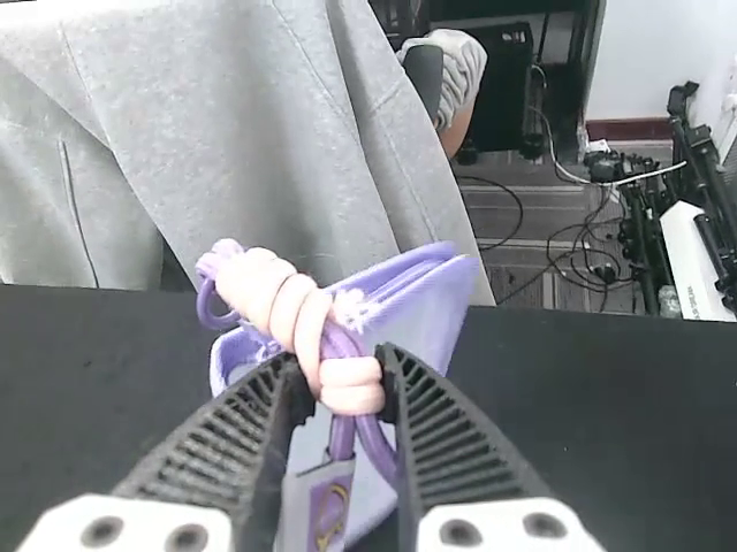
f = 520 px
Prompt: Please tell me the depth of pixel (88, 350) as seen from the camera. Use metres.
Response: From where the picture was taken, pixel (88, 350) is about 0.499 metres away.

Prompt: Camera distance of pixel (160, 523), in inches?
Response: Measured from the camera, pixel (160, 523) is 2.9 inches away.

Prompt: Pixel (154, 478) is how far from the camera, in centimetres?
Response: The distance from the camera to pixel (154, 478) is 8.6 centimetres.

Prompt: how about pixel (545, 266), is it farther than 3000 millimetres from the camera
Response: No.

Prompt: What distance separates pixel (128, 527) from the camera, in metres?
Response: Relative to the camera, pixel (128, 527) sits at a depth of 0.074 metres.

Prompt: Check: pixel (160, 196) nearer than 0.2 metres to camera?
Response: No.

